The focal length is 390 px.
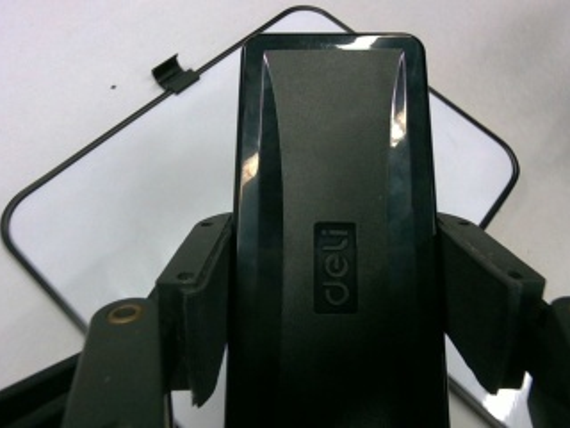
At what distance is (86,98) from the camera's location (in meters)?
0.197

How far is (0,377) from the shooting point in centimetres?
14.4

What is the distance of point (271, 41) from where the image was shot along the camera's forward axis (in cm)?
9.3

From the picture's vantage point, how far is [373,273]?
8.1 centimetres

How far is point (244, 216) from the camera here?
0.084 m

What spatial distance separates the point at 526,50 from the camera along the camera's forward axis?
0.248 meters

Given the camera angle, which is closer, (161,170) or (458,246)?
(458,246)

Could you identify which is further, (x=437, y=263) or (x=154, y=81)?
(x=154, y=81)

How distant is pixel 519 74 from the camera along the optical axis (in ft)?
0.782

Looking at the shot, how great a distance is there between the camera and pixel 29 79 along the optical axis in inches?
7.81

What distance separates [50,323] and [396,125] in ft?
0.486

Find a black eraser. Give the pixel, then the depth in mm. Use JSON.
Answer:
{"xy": [332, 222], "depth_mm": 83}

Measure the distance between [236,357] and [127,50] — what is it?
19.3 cm

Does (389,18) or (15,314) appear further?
(389,18)

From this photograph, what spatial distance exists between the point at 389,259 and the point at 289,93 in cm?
4.4

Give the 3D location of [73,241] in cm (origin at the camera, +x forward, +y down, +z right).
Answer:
(16.4, 1.2, -8.8)

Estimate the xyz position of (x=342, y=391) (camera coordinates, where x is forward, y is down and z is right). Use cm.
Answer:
(7.7, 3.6, 1.2)

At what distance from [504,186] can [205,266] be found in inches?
7.14
